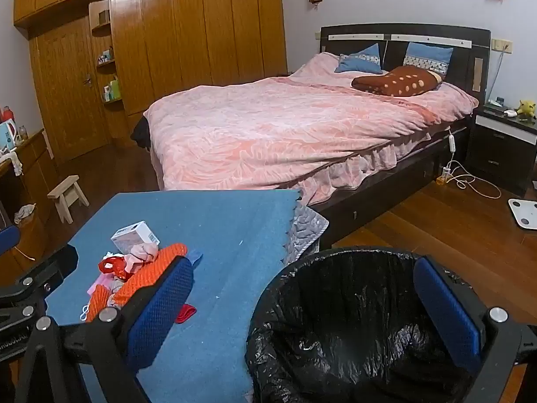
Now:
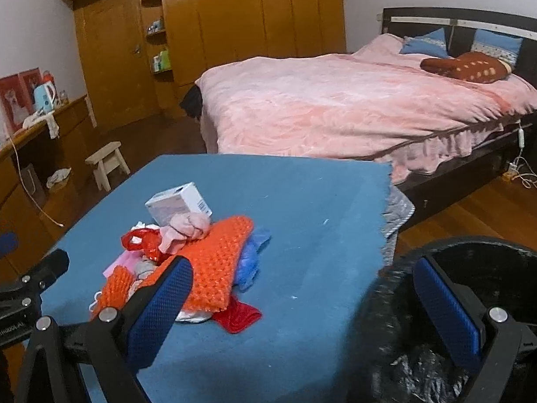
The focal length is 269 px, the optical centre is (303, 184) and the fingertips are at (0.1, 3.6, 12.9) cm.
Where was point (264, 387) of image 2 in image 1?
[197, 357]
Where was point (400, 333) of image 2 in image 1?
[281, 316]
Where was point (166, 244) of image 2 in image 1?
[129, 266]
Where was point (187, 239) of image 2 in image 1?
[143, 262]
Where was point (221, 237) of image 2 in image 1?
[166, 259]
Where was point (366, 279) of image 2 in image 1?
[268, 281]
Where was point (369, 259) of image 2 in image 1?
[272, 267]
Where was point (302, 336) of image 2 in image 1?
[223, 322]
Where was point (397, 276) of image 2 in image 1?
[282, 278]
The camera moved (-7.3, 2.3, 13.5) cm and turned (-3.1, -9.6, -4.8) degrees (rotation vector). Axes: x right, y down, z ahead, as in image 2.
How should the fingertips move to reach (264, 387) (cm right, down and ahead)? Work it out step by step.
Match in image 1: (197, 357)
Lens distortion: significant, but it mostly cancels in the depth
Corrected for the turn = (197, 357) rotated by (3.1, 9.6, 4.8) degrees = (237, 322)
Shift in y = 322 − 387 = -65 px
Pixels from centre = 322 − 184 = 138 px
Depth = (focal length × move down − pixels from centre × move ahead) ÷ shift = (269 × 2.3 − 138 × 13.5) ÷ (-65) = (618.7 − 1863) ÷ (-65) = -1244.3 ÷ (-65) = 19.1 cm
Right of the camera ≈ -3.5 cm
Down from the camera ≈ 18.4 cm
Offset = (right, down, depth) − fingertips = (-3.5, 18.4, 19.1) − (0.1, 3.6, 12.9) = (-3.6, 14.8, 6.2) cm
Between the fingers? no
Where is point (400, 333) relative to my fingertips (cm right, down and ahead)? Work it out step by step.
Match in image 1: (281, 316)
Lens distortion: too large to triangulate
Depth ≈ 20.2 cm
Right of the camera ≈ 8.6 cm
Down from the camera ≈ 13.3 cm
Offset = (right, down, depth) − fingertips = (8.6, 13.3, 20.2) − (0.1, 3.6, 12.9) = (8.5, 9.7, 7.3) cm
Between the fingers? no
